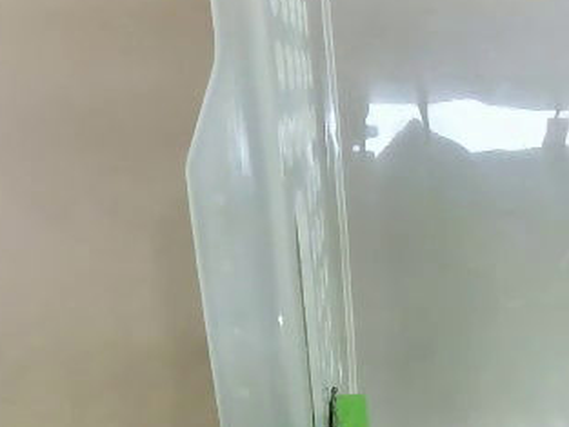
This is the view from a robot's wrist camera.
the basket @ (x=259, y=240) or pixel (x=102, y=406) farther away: Pixel (x=102, y=406)
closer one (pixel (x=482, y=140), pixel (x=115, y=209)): Pixel (x=482, y=140)
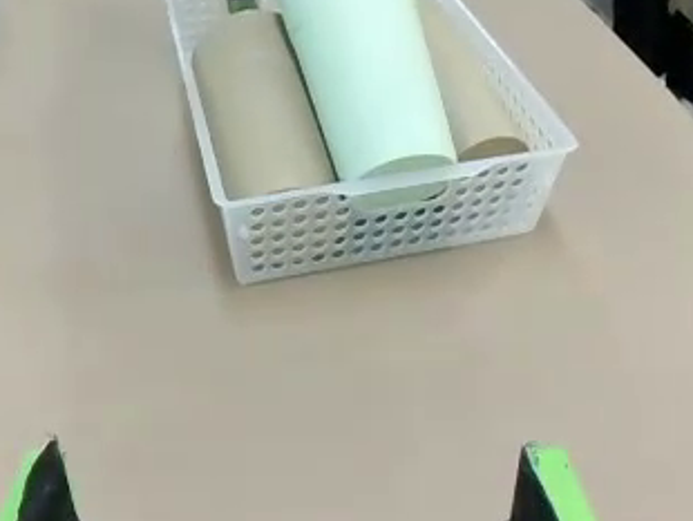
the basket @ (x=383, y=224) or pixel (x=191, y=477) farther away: The basket @ (x=383, y=224)
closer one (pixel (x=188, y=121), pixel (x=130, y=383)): Pixel (x=130, y=383)
